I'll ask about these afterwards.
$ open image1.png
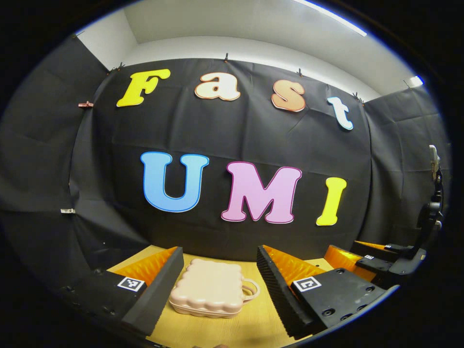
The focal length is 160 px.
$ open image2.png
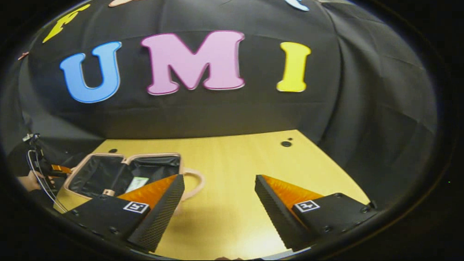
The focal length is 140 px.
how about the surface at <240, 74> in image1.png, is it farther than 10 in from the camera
yes

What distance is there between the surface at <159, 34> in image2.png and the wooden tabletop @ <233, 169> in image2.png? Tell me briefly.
About 25.1 in.

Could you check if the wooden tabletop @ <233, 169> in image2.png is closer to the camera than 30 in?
yes

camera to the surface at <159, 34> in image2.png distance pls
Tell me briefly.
Estimated at 12.5 in.

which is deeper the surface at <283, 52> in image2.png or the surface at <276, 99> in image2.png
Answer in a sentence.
The more distant is the surface at <276, 99> in image2.png.

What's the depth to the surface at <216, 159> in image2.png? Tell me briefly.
Somewhere near 21.9 in.

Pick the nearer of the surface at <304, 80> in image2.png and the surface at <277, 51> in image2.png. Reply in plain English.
The surface at <277, 51> in image2.png, by the look of it.

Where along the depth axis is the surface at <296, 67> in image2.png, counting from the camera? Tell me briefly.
Depth: 21.0 in.

